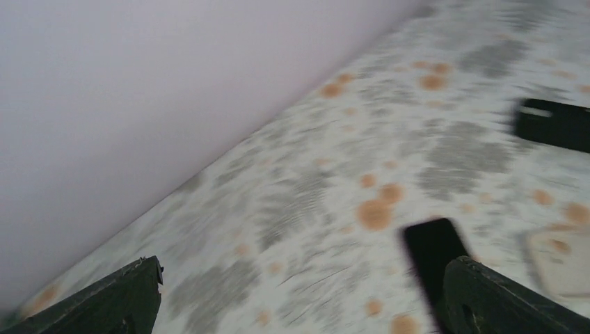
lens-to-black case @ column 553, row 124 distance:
43.6 cm
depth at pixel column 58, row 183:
39.7 cm
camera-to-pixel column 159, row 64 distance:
39.1 cm
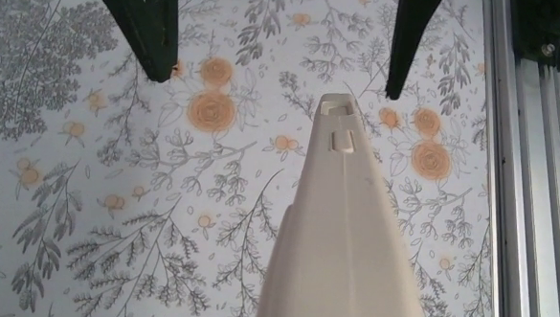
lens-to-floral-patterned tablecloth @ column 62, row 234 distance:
31.2 cm
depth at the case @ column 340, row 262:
5.5 cm
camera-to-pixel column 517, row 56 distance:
44.1 cm
